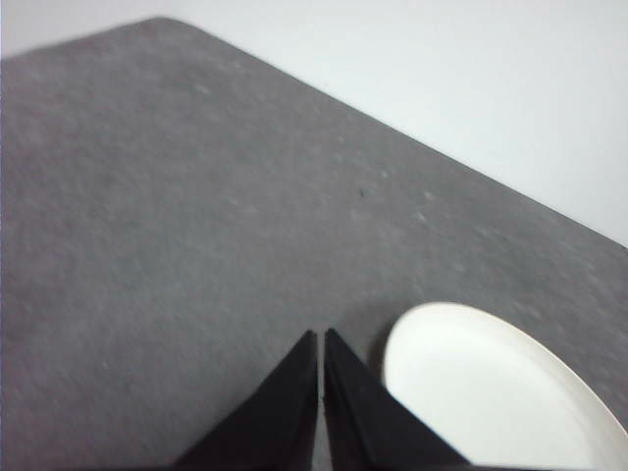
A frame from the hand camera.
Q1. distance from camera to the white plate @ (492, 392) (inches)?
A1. approximately 12.8 inches

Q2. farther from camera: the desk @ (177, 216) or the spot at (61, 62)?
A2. the spot at (61, 62)

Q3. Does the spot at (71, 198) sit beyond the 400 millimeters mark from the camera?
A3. no

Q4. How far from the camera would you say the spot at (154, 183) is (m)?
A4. approximately 0.337 meters

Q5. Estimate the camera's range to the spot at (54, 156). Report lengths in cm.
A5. approximately 31.2 centimeters

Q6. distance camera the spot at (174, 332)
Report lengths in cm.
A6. approximately 24.7 centimeters

